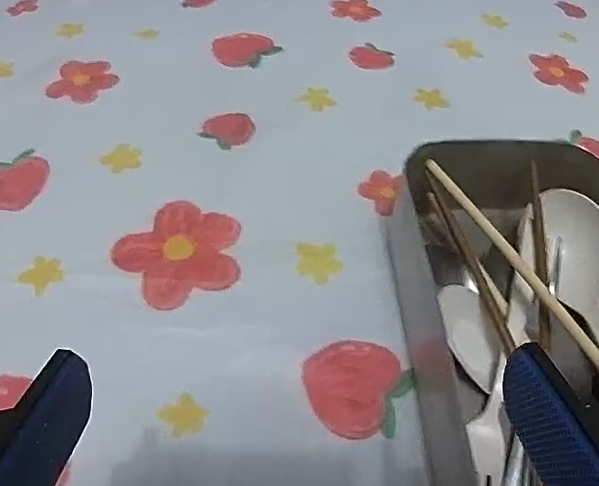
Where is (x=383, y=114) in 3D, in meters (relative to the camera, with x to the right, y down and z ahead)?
(0.058, -0.087, 0.367)

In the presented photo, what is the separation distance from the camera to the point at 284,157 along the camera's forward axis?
13.26 inches

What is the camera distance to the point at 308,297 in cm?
27.6

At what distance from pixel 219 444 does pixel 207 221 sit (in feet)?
0.415

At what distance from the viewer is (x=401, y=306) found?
0.270 metres

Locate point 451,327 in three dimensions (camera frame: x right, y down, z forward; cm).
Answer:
(6.8, 3.9, 24.1)

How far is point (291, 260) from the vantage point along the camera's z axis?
289 mm

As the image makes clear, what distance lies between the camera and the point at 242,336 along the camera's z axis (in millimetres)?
261

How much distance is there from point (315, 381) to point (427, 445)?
58 mm

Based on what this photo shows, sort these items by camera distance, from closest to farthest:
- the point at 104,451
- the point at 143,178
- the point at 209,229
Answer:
the point at 104,451 → the point at 209,229 → the point at 143,178

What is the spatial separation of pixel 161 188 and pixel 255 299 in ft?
0.310

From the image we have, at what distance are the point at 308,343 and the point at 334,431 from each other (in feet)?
0.148

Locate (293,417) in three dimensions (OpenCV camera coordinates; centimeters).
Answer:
(-0.3, 7.7, 23.7)

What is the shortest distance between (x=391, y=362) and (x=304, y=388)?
4.3 cm

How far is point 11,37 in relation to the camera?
42.4 centimetres

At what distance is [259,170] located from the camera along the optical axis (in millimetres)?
329

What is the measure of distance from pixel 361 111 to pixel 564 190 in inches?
5.89

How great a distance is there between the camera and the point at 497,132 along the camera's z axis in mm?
361

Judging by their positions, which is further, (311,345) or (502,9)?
(502,9)

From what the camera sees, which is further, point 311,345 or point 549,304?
point 311,345

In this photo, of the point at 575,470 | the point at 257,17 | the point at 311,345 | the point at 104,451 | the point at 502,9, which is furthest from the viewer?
the point at 502,9

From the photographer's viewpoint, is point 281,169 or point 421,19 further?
point 421,19

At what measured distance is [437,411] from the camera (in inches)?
8.37
